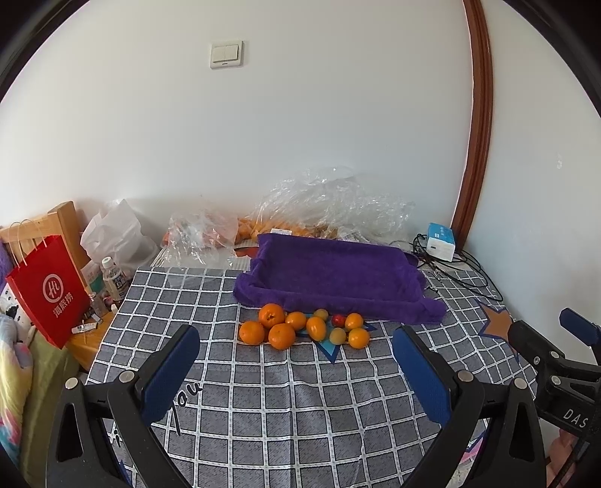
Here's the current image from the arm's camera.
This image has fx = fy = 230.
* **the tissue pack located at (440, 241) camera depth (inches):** 22.3
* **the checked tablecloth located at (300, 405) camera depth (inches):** 10.1
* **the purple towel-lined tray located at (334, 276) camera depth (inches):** 19.2
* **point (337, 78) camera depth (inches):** 18.5
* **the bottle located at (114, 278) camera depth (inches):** 17.4
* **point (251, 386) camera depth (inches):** 10.8
